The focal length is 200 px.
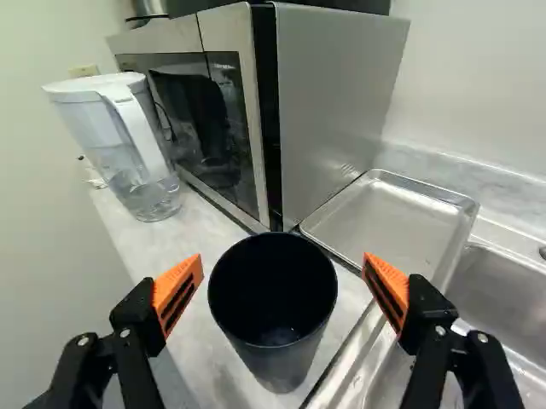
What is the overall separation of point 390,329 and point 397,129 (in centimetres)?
46.3

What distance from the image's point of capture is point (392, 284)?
133 mm

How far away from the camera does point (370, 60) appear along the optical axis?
31.4cm

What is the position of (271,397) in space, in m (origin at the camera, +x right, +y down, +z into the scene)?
(-0.010, 0.200, 0.217)

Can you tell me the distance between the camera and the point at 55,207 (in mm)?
595

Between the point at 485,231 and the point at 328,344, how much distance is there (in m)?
0.388

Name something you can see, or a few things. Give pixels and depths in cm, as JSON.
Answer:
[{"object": "sink", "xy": [503, 295], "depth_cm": 36.6}, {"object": "shallow metal tray", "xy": [388, 218], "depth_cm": 43.2}, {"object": "black cup", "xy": [271, 298], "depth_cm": 22.3}]

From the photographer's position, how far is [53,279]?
2.241 feet

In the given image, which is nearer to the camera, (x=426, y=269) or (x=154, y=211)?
(x=426, y=269)

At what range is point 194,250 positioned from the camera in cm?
38.0

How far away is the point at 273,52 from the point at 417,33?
0.411 m

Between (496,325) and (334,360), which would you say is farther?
(496,325)

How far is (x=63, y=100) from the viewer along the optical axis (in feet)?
0.885

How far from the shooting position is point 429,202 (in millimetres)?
460

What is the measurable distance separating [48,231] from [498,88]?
3.876 feet

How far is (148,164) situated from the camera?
308 mm

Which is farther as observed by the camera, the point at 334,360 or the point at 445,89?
the point at 445,89

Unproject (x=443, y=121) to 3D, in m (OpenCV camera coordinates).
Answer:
(0.355, -0.201, 0.438)
